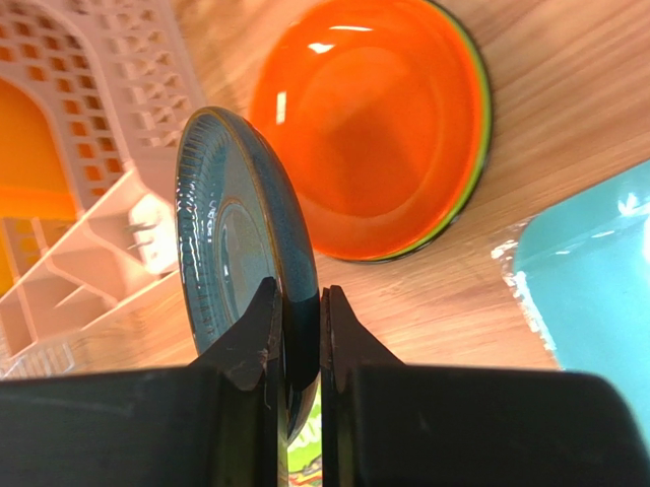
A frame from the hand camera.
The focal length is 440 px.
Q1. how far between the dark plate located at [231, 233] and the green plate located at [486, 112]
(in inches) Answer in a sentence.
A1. They're about 5.4 inches apart.

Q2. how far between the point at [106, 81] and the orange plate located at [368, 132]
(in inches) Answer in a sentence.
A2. They're about 7.2 inches apart.

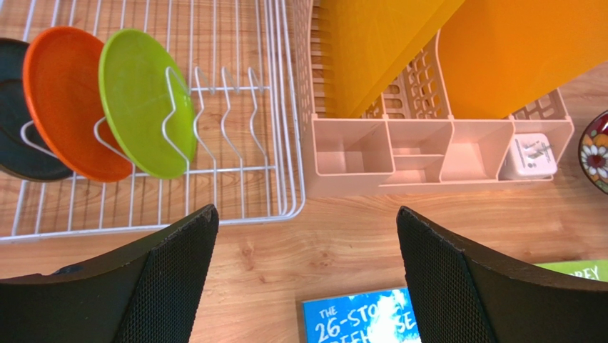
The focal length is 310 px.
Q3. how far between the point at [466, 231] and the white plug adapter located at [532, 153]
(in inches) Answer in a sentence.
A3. They're about 4.9 inches apart.

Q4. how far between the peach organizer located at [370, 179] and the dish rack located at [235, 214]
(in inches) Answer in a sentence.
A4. They're about 6.5 inches apart.

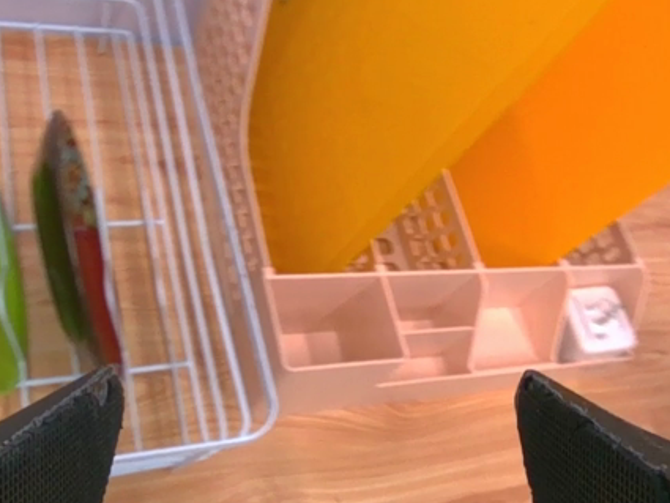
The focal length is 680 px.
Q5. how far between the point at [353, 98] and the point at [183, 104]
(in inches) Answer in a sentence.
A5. They're about 8.5 inches apart.

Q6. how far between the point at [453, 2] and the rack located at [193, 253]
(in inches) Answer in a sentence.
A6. They're about 10.5 inches apart.

